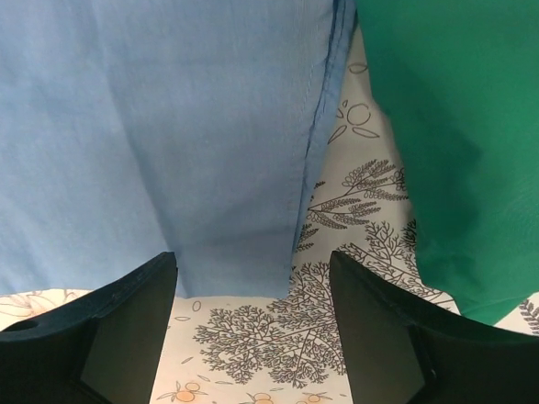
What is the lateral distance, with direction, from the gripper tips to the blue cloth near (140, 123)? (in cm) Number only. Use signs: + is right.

-4.3

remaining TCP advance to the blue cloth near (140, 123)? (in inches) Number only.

1.3

